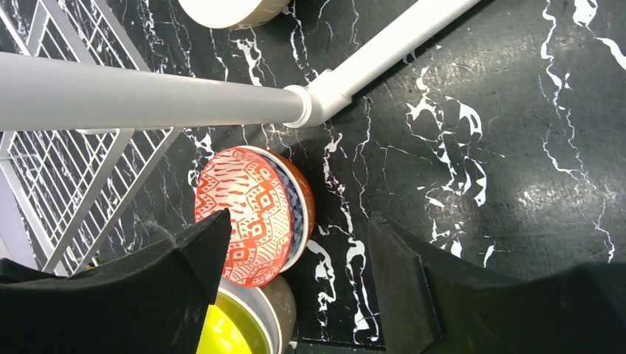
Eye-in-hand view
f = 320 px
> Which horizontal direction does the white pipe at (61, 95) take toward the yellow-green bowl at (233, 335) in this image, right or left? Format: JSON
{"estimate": "right"}
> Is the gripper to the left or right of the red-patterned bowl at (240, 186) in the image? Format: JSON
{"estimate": "right"}
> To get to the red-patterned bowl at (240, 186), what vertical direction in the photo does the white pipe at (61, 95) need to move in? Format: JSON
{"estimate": "down"}
